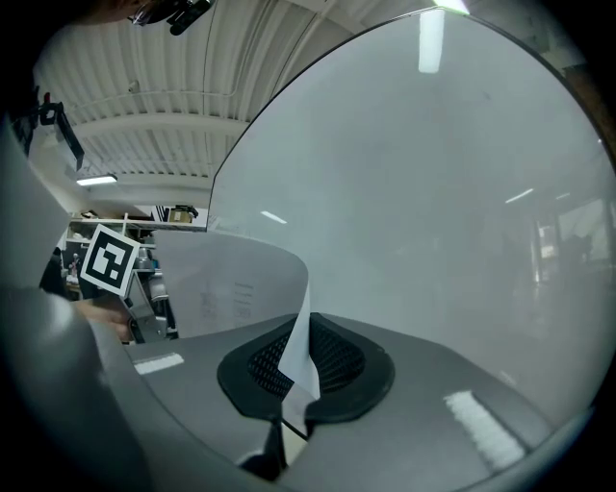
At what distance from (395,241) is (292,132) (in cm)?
30.0

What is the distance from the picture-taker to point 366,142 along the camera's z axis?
16.0 cm

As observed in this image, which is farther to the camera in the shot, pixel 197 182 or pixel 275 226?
pixel 197 182

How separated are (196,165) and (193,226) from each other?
110.8cm

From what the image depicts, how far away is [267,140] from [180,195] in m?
3.36

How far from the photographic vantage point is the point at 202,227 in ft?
7.66

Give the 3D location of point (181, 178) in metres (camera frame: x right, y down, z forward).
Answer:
(-2.568, -1.297, 2.183)

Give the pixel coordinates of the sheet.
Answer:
(241, 283)

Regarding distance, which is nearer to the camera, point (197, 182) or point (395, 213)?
point (395, 213)

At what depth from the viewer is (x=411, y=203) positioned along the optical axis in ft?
0.41

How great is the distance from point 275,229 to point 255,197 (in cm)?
12.9

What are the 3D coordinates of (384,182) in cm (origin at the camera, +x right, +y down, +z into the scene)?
(8.2, -6.8, 14.4)

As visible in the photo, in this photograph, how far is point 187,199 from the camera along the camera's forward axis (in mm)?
2450

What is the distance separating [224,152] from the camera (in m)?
1.89

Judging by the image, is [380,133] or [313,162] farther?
[313,162]

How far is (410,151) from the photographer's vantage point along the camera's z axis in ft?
0.41

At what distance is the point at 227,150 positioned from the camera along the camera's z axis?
1.86 metres

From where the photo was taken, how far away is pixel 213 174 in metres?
2.40
